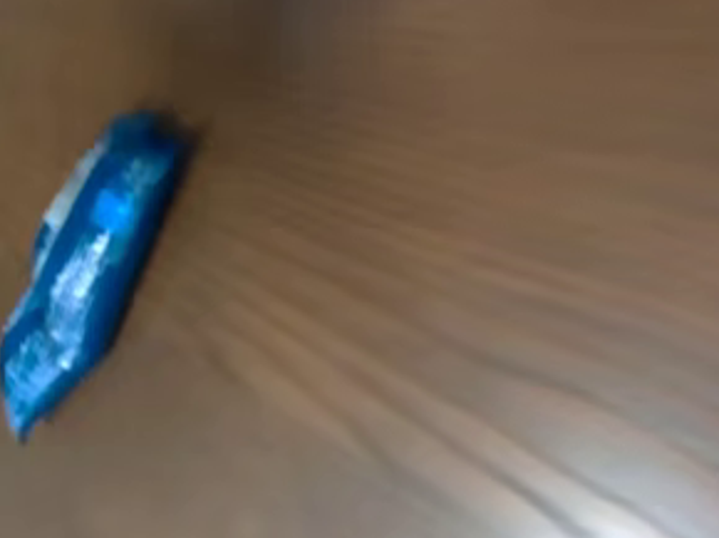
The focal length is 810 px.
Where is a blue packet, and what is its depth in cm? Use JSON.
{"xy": [110, 209], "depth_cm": 36.7}
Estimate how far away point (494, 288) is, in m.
0.272
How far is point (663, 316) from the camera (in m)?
0.235
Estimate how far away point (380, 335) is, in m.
0.300
